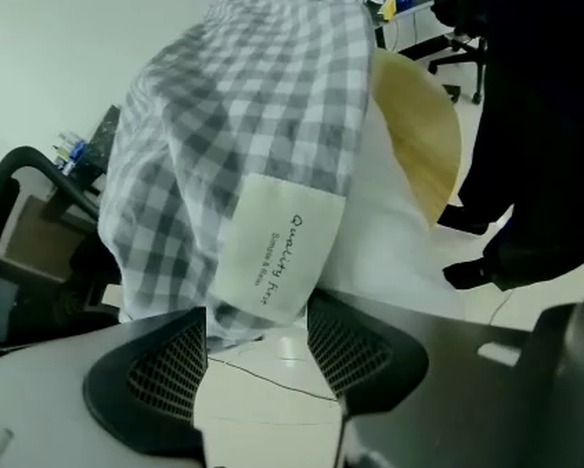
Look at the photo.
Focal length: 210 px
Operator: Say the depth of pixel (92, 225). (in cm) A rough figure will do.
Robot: 136 cm.
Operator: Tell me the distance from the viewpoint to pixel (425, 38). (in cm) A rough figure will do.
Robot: 99 cm.
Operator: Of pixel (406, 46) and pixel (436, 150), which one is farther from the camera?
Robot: Pixel (406, 46).
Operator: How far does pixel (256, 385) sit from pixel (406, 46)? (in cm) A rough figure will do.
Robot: 222 cm.
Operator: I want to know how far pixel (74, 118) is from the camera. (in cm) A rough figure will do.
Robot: 81 cm.
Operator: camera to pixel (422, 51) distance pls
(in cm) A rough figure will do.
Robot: 106 cm.
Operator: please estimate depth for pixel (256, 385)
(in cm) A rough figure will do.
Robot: 91 cm.
